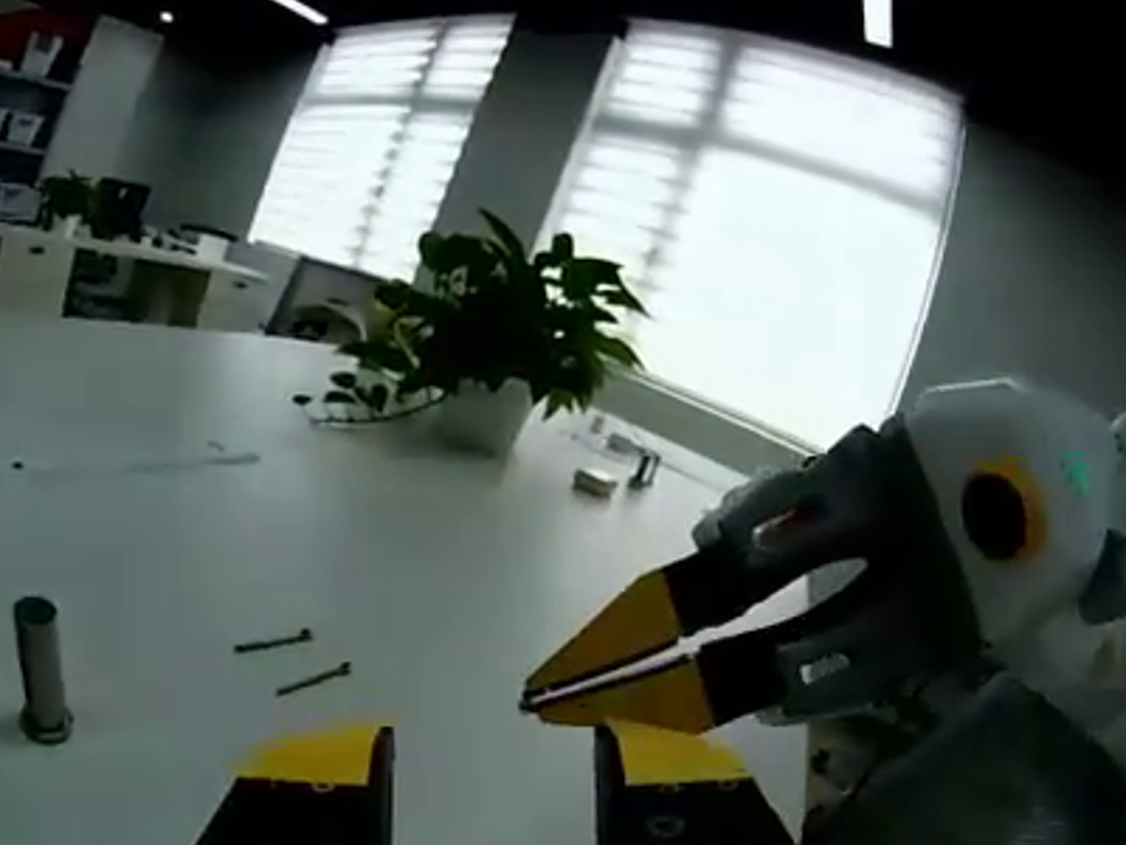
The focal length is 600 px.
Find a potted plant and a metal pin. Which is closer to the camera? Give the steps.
Potted plant: at (505, 330), depth ≈ 87.3 cm
Metal pin: at (46, 722), depth ≈ 18.8 cm
Depths: 18.8 < 87.3
Closer: metal pin
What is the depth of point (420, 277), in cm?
303.6
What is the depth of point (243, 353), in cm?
103.4
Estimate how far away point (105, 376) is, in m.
0.643
